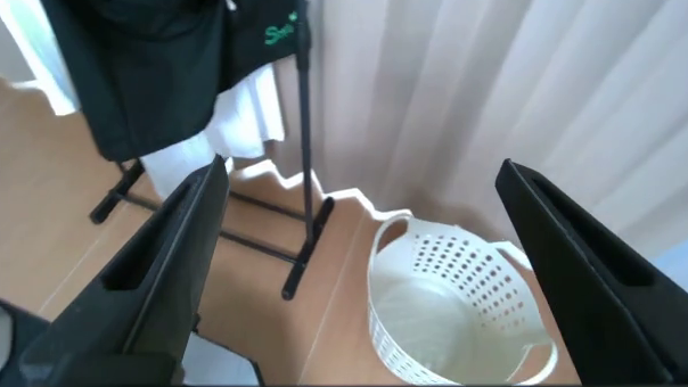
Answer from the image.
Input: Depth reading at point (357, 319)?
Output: ~3.7 feet.
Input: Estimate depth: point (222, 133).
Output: ~3.4 feet.
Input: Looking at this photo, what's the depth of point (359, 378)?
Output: ~3.4 feet.
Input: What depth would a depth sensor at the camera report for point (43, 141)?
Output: ~4.8 feet.
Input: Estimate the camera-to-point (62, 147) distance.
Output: ~4.8 feet.
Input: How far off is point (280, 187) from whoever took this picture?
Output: ~4.4 feet.
